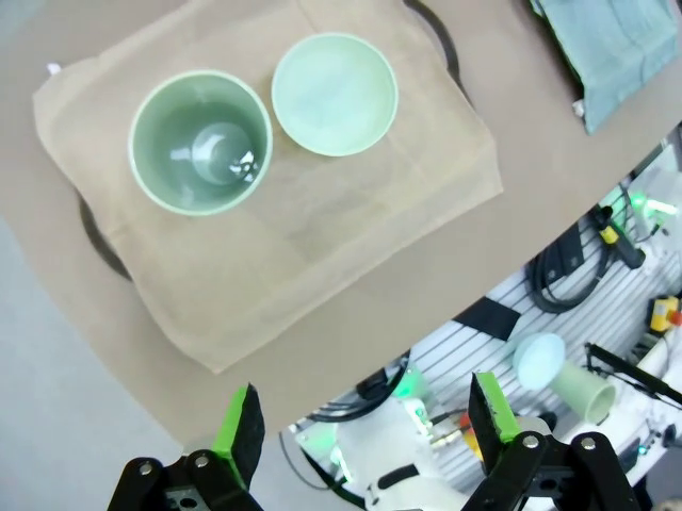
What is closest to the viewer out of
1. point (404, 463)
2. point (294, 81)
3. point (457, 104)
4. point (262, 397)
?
point (294, 81)

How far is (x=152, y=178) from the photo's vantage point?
233mm

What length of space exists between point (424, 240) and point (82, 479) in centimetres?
182.7

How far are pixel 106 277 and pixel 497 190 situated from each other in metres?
0.457

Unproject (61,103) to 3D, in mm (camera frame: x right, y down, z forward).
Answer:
(-292, -165, 304)

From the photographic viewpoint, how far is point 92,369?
1.182 meters

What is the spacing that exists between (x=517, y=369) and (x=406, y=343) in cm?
31.0

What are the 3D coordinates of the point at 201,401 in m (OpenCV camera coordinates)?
(-0.166, 0.165, 0.419)

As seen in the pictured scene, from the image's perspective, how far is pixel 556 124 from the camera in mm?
435

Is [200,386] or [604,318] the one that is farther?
[604,318]

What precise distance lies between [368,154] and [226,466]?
34.2 cm

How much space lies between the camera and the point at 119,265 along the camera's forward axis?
1.100 ft

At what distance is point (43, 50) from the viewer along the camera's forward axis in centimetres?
28.7

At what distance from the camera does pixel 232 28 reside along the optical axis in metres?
0.328

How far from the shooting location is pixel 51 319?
1111 mm

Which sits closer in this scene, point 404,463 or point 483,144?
point 483,144

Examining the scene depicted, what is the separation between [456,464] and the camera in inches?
26.34
